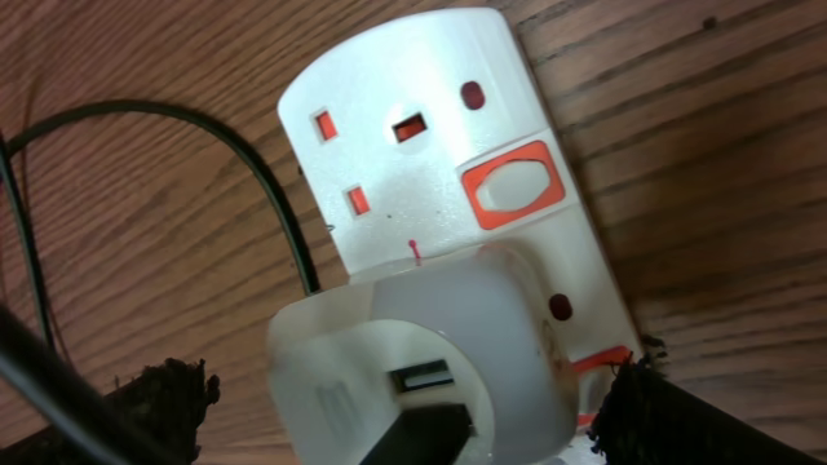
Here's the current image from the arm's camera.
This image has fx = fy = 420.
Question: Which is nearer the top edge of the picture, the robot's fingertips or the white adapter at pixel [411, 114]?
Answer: the white adapter at pixel [411, 114]

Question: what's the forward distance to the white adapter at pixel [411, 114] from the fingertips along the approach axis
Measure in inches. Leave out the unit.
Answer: 1.4

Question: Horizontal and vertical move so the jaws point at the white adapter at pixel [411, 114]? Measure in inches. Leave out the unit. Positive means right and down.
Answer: 0.0, -2.1

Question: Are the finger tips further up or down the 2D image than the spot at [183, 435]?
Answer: up

